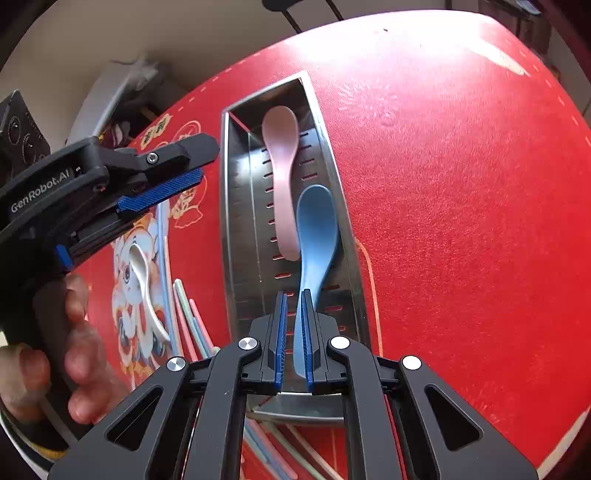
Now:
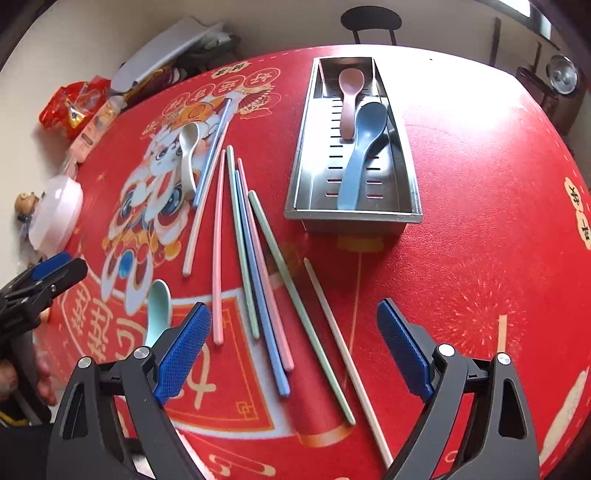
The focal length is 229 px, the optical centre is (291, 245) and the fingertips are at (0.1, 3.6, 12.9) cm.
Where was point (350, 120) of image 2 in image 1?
[290, 233]
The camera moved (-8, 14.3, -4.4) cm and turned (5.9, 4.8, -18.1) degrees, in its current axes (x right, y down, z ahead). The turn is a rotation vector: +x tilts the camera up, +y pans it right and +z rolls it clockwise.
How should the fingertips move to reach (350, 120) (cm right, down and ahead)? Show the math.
Match in image 1: (290, 233)
Lens distortion: too large to triangulate
Depth by eye ≈ 21.9 cm
Right of the camera ≈ 6.5 cm
Down from the camera ≈ -13.8 cm
From the fingertips = (right, down, depth) - fingertips = (6.5, -13.8, 21.9) - (0.1, 3.6, 12.9) = (6.4, -17.4, 9.0) cm
Would closing now pinch that exact spot? no
